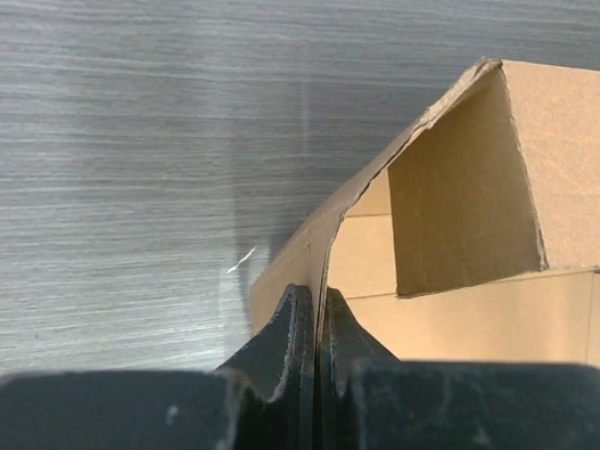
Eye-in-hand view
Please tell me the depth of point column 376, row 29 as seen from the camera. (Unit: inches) 11.8
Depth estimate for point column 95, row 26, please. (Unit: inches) 10.3
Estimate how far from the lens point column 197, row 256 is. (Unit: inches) 11.3
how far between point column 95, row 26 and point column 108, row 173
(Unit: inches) 3.2
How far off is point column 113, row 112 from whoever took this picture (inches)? 10.5
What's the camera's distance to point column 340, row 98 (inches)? 11.7
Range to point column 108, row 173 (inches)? 10.6
